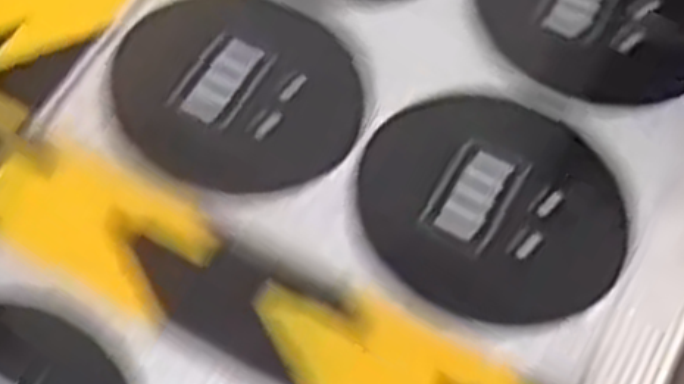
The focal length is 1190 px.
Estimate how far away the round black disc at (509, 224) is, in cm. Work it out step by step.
Edge pixels: (358, 209), (626, 211)
Actual size ~ 12.4 cm
Size in the image = sqrt((626 - 358)**2 + (211 - 209)**2) = 268 px
Distance from the camera = focal length * actual size / size in the image = 1190 * 12.4 / 268 = 55.1 cm
